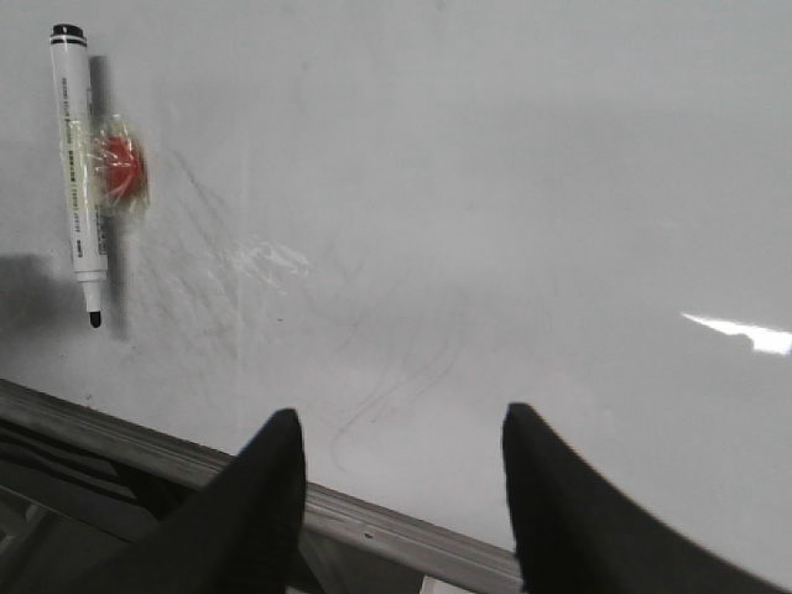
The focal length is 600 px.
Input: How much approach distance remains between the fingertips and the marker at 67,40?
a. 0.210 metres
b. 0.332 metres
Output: a
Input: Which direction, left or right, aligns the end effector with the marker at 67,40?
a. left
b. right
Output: a
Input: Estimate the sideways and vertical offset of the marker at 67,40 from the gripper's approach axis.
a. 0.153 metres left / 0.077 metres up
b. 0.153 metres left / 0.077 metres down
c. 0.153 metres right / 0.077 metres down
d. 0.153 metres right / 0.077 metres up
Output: a
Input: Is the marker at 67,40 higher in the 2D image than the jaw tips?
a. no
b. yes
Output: b
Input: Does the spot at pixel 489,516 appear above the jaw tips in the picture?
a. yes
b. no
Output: b
